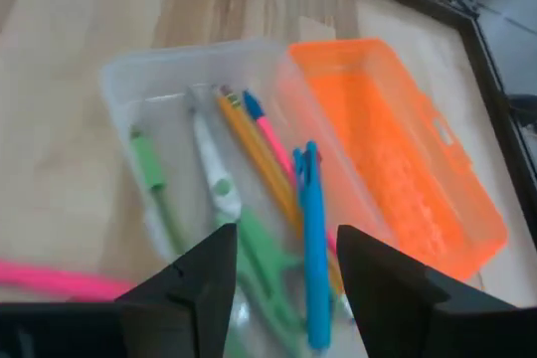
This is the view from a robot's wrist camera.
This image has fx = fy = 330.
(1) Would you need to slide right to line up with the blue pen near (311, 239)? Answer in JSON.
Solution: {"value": true}
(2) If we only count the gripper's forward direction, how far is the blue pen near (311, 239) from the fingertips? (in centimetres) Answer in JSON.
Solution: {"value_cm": 7.8}
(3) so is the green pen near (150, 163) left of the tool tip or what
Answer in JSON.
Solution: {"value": true}
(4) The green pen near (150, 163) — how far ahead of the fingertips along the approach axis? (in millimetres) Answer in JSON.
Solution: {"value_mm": 90}
